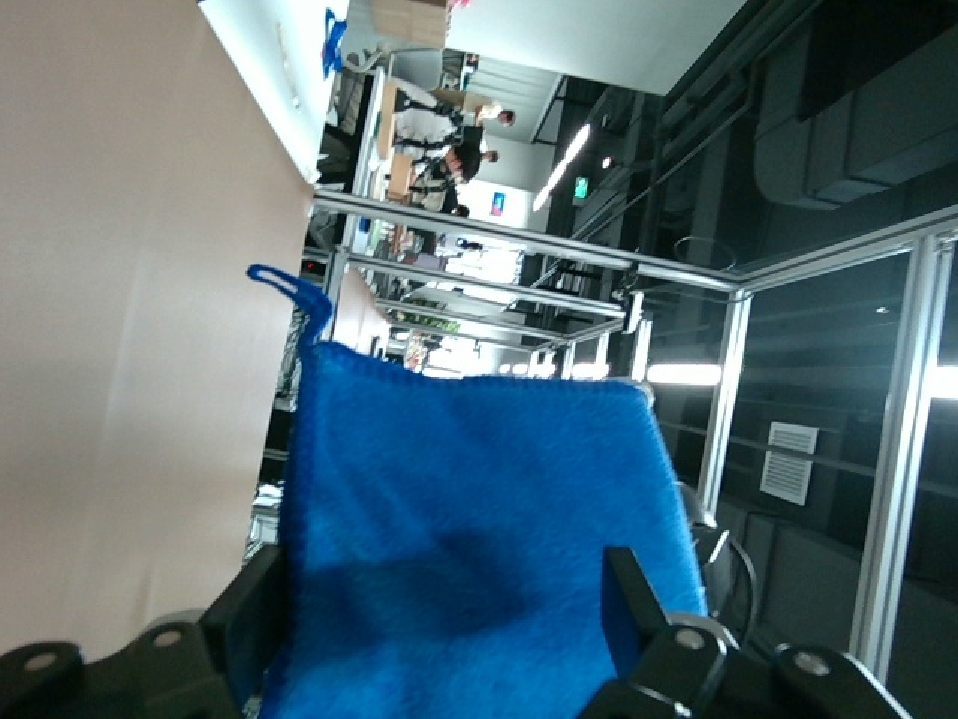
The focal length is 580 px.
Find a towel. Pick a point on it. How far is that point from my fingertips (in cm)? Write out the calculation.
Where the fingertips would meet: at (447, 585), depth ≈ 16.4 cm
Towel: at (454, 508), depth ≈ 16.0 cm
Ahead = object depth - fingertip depth = 16.0 - 16.4 = -0.4 cm
Right of the fingertips ≈ 0.2 cm
Down from the fingertips ≈ -2.3 cm
Straight-line distance = sqrt(ahead^2 + right^2 + down^2) = sqrt((-0.4)^2 + 0.2^2 + (-2.3)^2) = 2.3 cm
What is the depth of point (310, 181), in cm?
139.4
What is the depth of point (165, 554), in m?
0.940
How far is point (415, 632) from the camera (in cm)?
14.2
